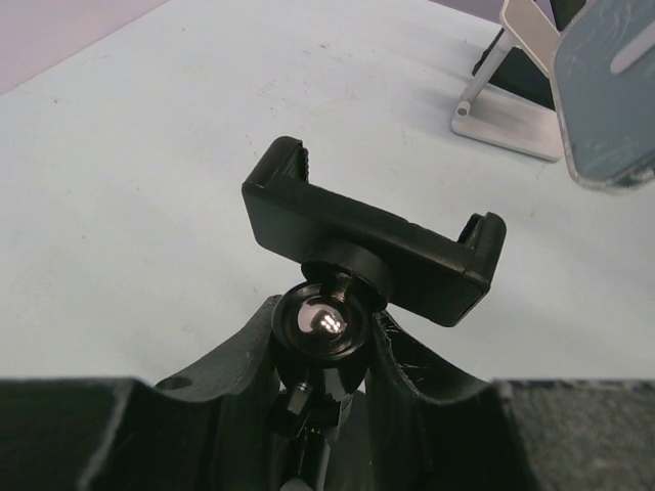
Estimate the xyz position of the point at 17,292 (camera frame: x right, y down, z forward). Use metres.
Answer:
(-0.247, 0.034, 0.313)

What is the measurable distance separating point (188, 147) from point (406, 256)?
34.6 cm

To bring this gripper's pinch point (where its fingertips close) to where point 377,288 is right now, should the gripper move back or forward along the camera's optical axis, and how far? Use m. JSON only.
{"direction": "back", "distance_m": 0.041}

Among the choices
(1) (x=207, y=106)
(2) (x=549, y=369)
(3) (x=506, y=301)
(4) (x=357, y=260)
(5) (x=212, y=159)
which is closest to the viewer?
(4) (x=357, y=260)

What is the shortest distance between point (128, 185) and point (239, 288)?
158mm

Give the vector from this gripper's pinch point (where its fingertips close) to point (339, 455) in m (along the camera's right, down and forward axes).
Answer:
(0.007, 0.106, 0.087)

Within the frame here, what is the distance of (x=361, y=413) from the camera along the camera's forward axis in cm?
25.1

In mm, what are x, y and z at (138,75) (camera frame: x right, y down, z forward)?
(-220, -198, 453)

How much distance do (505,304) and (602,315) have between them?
0.073 metres

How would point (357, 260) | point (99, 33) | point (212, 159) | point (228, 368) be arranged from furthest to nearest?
point (99, 33)
point (212, 159)
point (357, 260)
point (228, 368)

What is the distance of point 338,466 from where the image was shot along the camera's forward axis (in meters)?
0.233

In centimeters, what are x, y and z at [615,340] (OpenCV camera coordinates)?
(20.9, 6.7, 29.0)

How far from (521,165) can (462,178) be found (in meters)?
0.062

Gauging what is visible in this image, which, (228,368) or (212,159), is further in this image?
(212,159)

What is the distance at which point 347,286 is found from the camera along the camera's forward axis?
0.109 m

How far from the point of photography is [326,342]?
0.332 feet

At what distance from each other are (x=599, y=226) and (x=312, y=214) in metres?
0.334

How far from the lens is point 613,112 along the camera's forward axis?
119mm

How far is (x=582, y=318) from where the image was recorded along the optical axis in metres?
0.299

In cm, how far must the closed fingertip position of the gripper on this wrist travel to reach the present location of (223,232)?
21.4

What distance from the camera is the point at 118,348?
0.289 m

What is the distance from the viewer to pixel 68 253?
0.331 m

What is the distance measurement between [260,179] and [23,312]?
0.297 metres

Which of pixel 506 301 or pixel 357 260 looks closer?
pixel 357 260

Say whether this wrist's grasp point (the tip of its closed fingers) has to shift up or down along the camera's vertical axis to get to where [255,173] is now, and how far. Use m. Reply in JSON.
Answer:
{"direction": "up", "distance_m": 0.039}

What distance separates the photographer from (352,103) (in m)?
0.427

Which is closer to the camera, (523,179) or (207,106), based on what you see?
(523,179)
